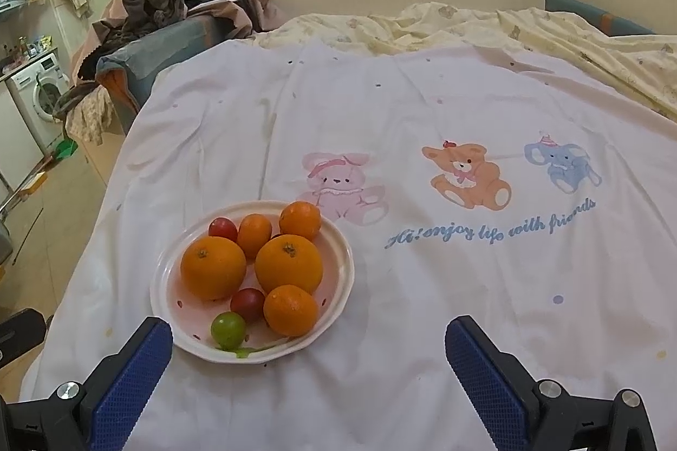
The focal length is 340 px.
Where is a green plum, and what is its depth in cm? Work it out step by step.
Location: (229, 327)
Edges: (210, 331), (245, 331)
Span in the image = 245 − 210 = 35 px
Real span ≈ 2.9 cm
Depth = focal length × real span ÷ span in the image = 340 × 2.9 ÷ 35 = 28.2 cm
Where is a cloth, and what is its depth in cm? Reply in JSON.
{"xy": [380, 410], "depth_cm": 21.4}
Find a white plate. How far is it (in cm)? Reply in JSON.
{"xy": [190, 318], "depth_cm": 29.5}
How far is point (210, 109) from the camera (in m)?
0.603
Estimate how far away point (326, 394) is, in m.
0.232
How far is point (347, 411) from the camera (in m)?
0.219
